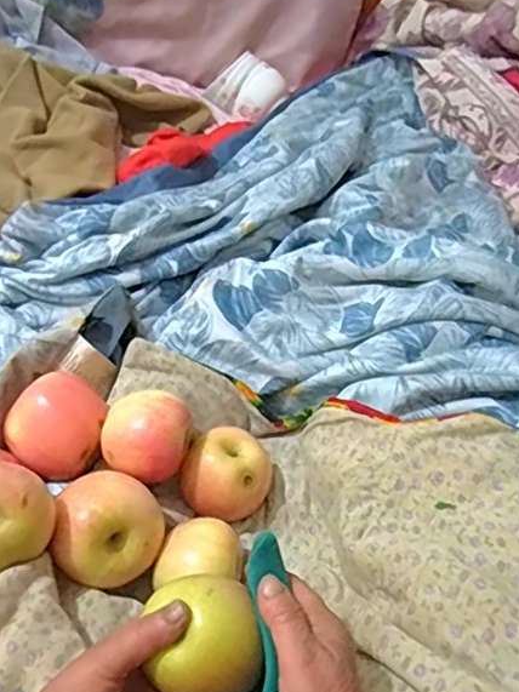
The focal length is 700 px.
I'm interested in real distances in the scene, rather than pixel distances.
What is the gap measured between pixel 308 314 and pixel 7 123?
68.0cm

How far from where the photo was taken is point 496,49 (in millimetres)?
1235

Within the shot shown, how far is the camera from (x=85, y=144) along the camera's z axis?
42.74 inches

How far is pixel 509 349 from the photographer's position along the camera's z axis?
702 millimetres

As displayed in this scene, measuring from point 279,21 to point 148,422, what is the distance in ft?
3.310

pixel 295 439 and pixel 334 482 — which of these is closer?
pixel 334 482

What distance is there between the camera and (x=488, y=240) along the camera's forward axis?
1.026 m

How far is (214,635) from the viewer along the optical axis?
41.6cm

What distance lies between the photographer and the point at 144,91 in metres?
1.267

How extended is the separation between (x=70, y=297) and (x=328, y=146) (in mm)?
462

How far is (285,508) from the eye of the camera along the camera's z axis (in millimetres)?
679

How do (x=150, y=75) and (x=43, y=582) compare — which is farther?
(x=150, y=75)

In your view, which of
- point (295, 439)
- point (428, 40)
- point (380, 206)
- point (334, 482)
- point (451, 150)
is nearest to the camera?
point (334, 482)

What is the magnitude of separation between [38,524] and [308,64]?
1.139 metres

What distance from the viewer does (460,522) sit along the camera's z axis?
1.847ft

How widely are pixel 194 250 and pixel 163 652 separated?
55.7 centimetres

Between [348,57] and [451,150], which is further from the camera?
[348,57]

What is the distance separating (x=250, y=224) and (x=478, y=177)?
1.459 feet

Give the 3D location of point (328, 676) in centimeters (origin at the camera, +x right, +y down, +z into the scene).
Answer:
(3.8, 18.3, 38.0)

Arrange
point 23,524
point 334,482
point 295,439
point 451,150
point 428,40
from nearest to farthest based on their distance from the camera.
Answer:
1. point 23,524
2. point 334,482
3. point 295,439
4. point 451,150
5. point 428,40

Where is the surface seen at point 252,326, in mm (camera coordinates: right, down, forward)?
(-7, -21, 769)

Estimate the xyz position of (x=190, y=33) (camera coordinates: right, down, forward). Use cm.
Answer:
(-13.2, -60.1, 136.4)

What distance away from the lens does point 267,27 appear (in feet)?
4.449
